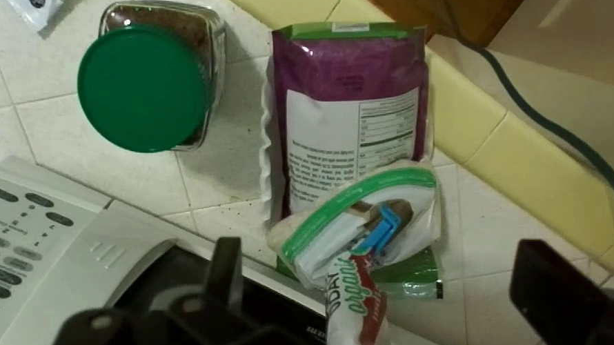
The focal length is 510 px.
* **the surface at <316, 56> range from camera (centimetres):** 32
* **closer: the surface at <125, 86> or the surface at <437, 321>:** surface at <125, 86>
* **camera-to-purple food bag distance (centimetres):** 33
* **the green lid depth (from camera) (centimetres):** 26
